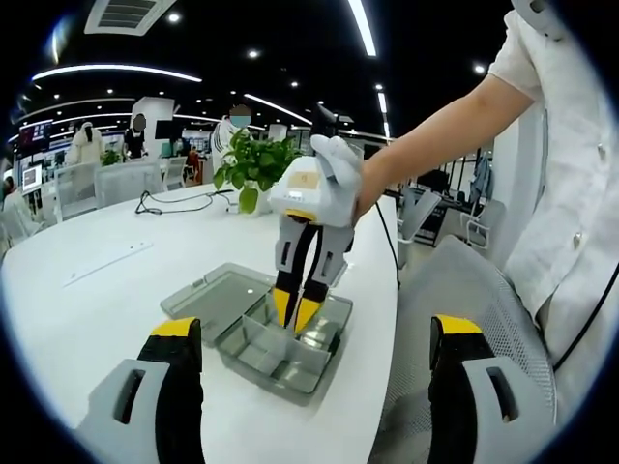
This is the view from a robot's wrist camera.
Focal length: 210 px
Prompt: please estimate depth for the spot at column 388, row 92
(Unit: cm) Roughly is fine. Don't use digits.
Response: Three hundred fifty-five centimetres

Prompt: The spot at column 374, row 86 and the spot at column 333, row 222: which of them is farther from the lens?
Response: The spot at column 374, row 86

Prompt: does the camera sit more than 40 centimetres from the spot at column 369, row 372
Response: No

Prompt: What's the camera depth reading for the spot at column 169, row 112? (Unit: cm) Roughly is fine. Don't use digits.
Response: Three hundred fifty-nine centimetres

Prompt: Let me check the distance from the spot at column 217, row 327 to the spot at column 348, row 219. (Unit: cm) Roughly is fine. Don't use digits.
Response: Twenty centimetres

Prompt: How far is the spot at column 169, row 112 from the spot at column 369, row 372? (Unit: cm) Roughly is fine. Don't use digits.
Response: Six hundred one centimetres

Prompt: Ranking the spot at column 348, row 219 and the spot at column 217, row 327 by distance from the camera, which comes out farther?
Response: The spot at column 217, row 327

